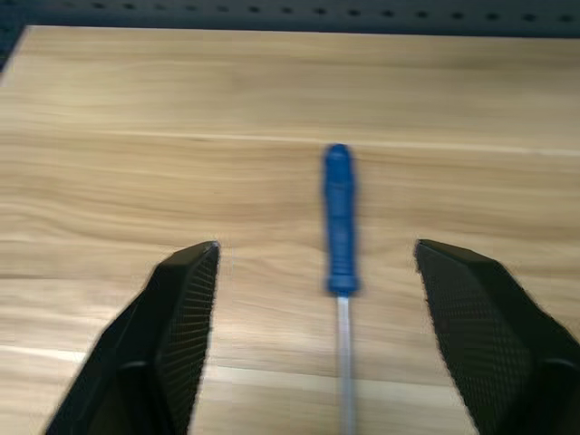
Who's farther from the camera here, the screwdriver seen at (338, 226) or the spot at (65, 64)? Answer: spot at (65, 64)
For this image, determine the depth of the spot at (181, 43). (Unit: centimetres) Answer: 29.3
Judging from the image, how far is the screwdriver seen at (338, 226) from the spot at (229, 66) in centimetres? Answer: 16.4
